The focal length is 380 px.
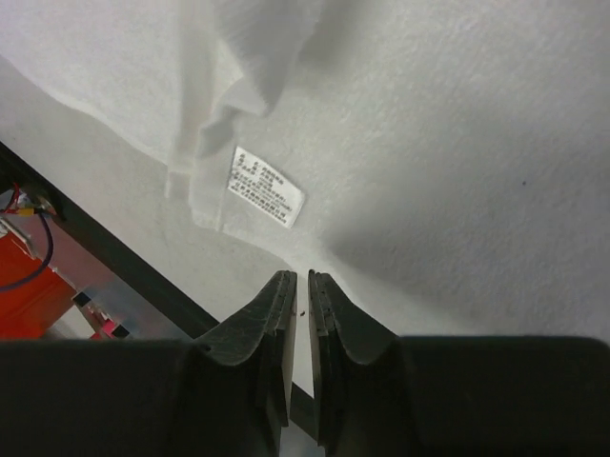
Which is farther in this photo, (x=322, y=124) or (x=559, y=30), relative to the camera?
(x=322, y=124)

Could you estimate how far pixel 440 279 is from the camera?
15.3 centimetres

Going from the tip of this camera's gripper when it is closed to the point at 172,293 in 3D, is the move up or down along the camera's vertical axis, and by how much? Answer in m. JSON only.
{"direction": "down", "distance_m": 0.054}

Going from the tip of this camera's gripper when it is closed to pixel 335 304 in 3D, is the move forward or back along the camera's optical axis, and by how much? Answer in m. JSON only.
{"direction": "back", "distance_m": 0.046}

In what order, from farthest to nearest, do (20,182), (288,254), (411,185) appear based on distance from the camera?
(20,182), (288,254), (411,185)

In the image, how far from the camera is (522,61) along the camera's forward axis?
0.089 m

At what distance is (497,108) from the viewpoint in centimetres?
9.9

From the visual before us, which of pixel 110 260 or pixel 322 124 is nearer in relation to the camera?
pixel 322 124

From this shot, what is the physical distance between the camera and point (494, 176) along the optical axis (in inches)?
4.40

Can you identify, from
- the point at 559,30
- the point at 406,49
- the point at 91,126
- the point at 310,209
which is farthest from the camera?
the point at 91,126

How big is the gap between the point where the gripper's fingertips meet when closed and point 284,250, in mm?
63

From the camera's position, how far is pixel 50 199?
0.439 metres

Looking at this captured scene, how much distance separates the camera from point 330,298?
0.354 feet

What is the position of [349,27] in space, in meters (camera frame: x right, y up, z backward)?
(0.013, 0.058, -0.108)

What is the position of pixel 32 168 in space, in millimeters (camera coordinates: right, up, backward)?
(-303, 65, -416)

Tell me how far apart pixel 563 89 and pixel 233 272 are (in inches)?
8.98

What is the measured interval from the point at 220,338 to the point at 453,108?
8.7cm

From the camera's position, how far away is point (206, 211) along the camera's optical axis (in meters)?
0.230

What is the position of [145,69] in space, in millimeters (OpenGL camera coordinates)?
(-75, 75, -178)

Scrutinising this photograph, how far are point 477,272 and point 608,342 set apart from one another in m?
0.046

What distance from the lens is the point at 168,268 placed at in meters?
0.357

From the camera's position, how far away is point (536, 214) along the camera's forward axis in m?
0.112

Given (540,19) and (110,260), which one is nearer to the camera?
(540,19)

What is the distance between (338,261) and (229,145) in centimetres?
7.7

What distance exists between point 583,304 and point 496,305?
2.9 cm

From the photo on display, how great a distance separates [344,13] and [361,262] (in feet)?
0.348

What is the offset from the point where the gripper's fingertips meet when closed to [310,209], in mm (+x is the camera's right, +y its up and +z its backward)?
(6, 27, -25)
